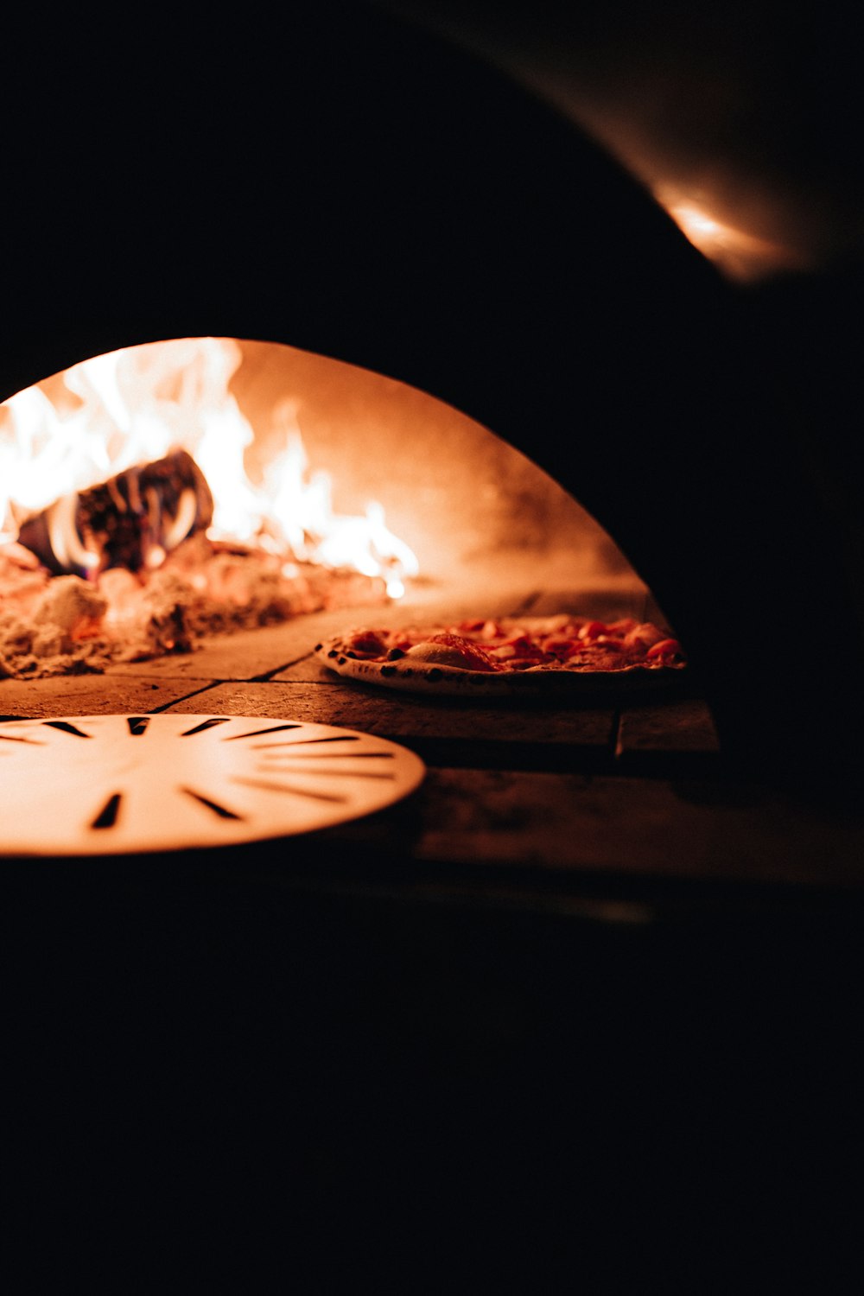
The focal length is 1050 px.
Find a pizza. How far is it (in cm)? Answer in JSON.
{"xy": [504, 655], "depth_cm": 87.1}
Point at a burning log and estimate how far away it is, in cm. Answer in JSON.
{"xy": [122, 520], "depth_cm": 121.5}
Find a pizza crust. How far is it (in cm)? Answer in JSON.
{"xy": [483, 683], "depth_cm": 79.2}
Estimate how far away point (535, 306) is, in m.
0.608
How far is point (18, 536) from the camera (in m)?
1.187
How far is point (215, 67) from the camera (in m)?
0.619
